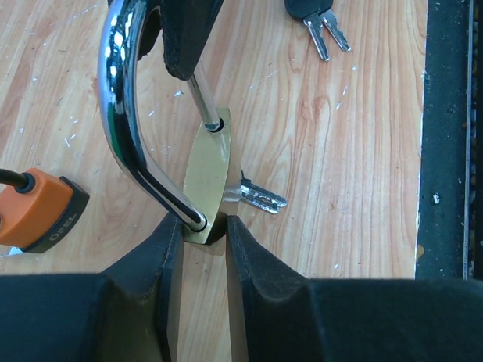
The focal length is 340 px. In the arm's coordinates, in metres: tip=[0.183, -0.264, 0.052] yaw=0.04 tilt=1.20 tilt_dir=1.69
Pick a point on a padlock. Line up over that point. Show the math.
Padlock: at (31, 216)
Where the gripper would land: (209, 219)
Gap right in the picture ≈ -0.093 m
Gap up in the picture ≈ 0.004 m
Picture right, in the arm's axes = (cos(yaw), sin(yaw)) = (cos(0.04), sin(0.04)) = (0.999, 0.040)
Picture up, in the arm's axes = (-sin(yaw), cos(yaw)) = (-0.040, 0.999)
Move = gap right * picture right + gap up * picture up = -0.093 * (0.999, 0.040) + 0.004 * (-0.040, 0.999) = (-0.093, 0.000) m
Goal = tip + move = (0.183, -0.264) + (-0.093, 0.000) = (0.090, -0.264) m
Length of the move = sqrt((-0.093)^2 + 0.000^2) = 0.093 m
Lined up before the move (within 0.02 m)? 0.093 >= 0.02, so no
